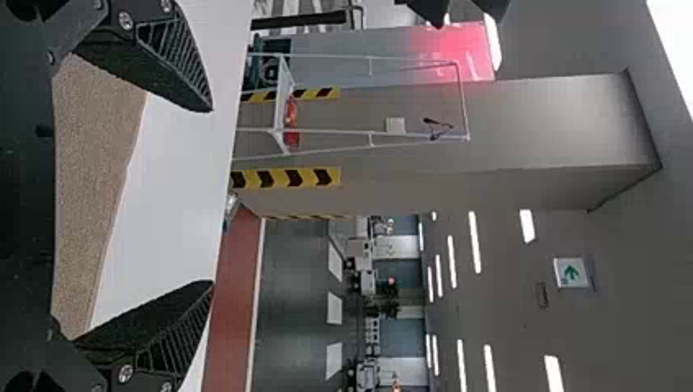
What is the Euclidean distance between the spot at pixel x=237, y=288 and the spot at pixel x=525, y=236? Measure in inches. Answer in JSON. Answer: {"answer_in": 124.1}
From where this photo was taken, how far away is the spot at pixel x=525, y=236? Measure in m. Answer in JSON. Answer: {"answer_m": 4.020}
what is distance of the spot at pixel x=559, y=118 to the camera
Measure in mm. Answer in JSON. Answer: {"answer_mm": 2215}
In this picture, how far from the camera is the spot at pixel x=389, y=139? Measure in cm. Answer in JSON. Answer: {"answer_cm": 229.8}
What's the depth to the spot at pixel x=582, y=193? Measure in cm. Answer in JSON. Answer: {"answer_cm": 245.8}
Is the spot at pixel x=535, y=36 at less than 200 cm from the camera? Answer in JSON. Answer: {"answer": false}
